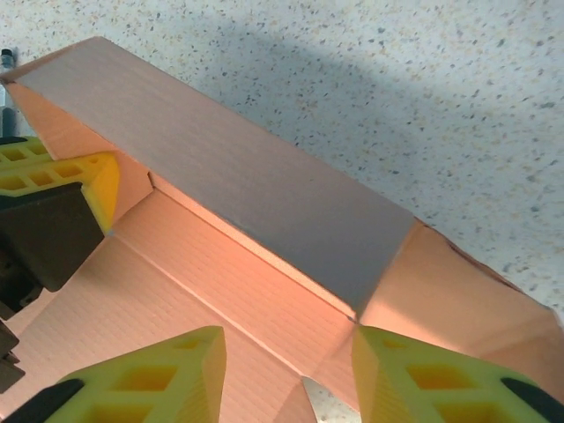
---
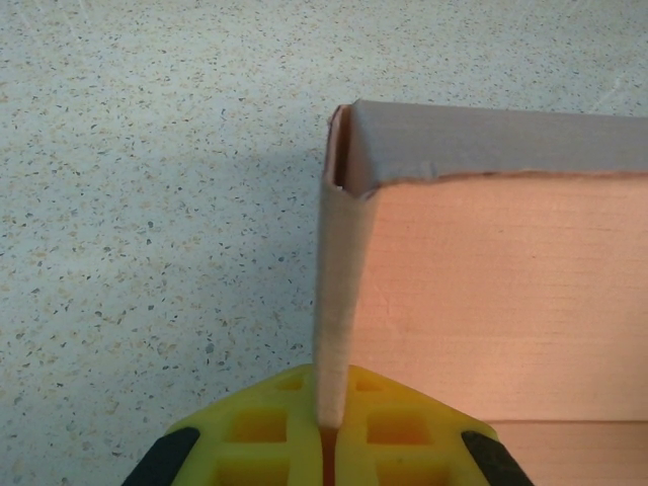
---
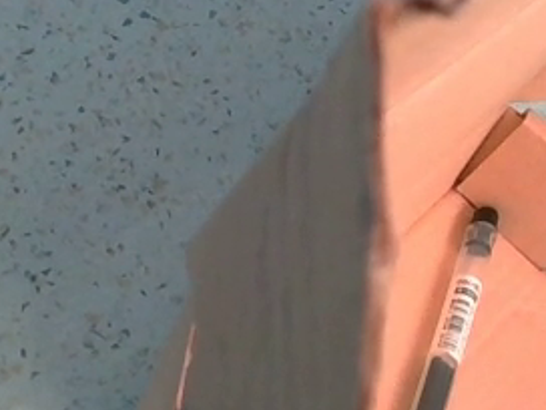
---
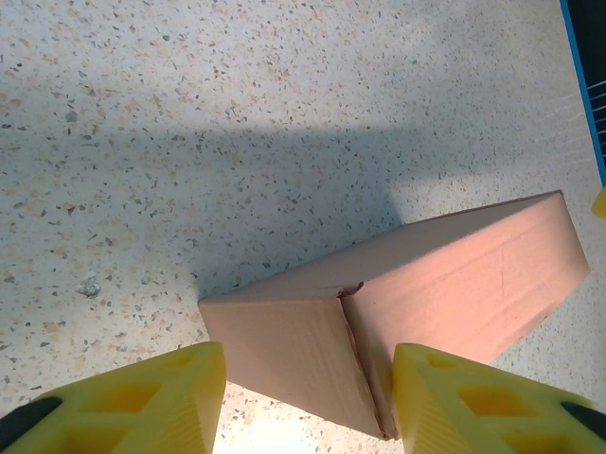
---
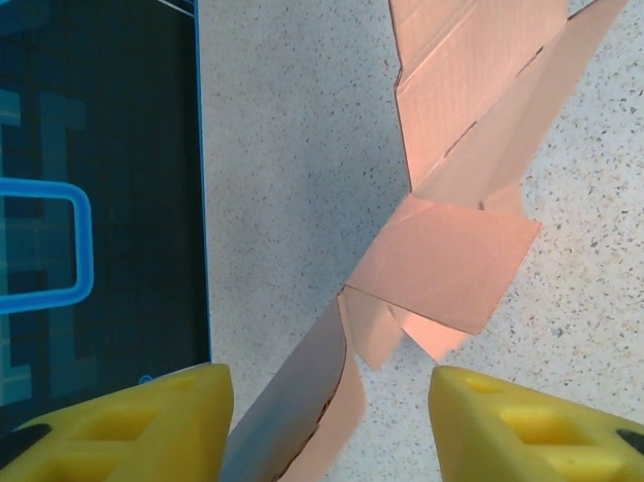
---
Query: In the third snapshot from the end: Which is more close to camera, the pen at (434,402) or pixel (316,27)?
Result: Should be the pen at (434,402).
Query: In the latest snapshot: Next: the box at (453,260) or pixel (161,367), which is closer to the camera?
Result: That would be the box at (453,260).
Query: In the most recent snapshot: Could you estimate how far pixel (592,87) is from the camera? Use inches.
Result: Pixel (592,87) sits about 11.5 inches away.
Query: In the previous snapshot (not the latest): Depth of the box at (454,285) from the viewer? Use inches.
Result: 4.6 inches.
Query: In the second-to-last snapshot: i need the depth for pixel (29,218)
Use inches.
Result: It's roughly 5.5 inches from the lens.
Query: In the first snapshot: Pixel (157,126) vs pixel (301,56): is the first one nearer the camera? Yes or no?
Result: Yes
